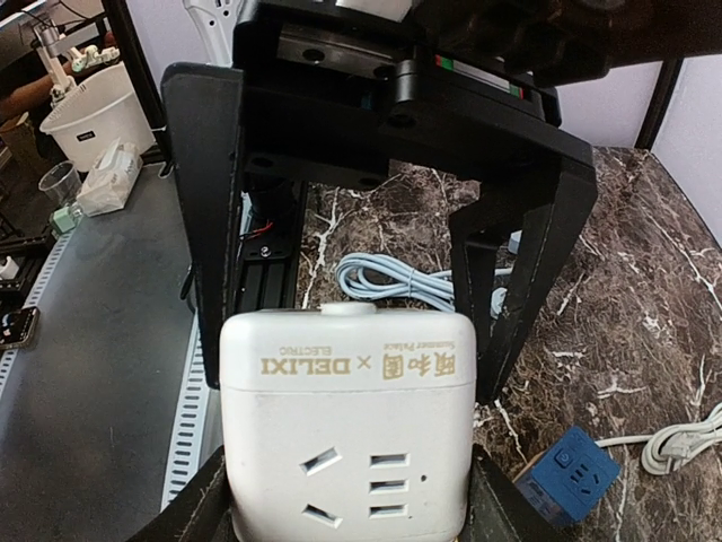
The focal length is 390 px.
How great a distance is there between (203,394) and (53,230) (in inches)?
19.78

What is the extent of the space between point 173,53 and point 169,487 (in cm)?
65.6

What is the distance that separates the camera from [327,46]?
0.283 feet

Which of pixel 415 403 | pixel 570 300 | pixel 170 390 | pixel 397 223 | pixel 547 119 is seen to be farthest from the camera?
pixel 397 223

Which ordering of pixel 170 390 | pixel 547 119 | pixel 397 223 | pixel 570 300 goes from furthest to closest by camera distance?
pixel 397 223 → pixel 570 300 → pixel 170 390 → pixel 547 119

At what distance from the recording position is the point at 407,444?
0.246 ft

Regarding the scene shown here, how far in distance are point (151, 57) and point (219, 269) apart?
2.246 feet

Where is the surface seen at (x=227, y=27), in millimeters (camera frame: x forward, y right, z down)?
(337, -129, -256)

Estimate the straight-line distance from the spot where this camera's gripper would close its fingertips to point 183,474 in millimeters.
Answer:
341

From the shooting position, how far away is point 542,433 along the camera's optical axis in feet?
1.11

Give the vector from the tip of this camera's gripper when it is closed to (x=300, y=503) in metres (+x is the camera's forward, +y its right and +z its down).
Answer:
(-0.021, -0.011, -0.003)

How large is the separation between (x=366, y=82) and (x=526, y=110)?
47 millimetres

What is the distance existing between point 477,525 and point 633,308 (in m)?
0.47

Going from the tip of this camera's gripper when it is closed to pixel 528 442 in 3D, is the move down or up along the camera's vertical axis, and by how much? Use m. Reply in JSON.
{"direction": "down", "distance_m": 0.119}

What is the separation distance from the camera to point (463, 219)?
0.15m

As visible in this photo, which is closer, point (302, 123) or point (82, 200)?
point (302, 123)

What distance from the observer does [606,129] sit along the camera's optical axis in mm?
661

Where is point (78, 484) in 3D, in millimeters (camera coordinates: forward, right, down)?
(327, -318, 249)

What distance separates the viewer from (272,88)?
9.5cm

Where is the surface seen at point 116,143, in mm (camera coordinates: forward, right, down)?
(643, -463, -253)

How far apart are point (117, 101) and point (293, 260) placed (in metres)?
0.49

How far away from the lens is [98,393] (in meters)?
0.40

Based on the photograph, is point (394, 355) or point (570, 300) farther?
point (570, 300)

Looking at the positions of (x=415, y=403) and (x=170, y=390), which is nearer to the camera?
(x=415, y=403)

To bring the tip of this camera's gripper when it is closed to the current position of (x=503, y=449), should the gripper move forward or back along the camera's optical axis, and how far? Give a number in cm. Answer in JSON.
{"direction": "forward", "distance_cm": 24.1}

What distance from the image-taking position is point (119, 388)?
40.6 cm

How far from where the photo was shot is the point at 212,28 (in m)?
0.33
